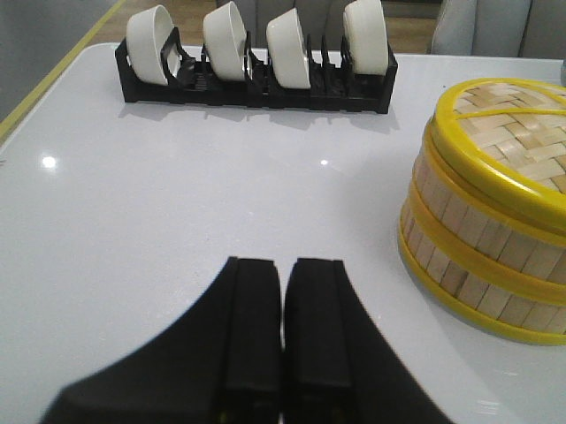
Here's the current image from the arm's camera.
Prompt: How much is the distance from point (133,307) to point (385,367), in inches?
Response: 13.9 inches

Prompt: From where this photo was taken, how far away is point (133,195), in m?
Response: 0.499 metres

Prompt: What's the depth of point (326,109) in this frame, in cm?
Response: 66.7 centimetres

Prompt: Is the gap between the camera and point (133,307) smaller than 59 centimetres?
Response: Yes

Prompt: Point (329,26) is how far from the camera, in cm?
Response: 140.7 centimetres

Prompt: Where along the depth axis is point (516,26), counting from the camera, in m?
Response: 0.969 metres

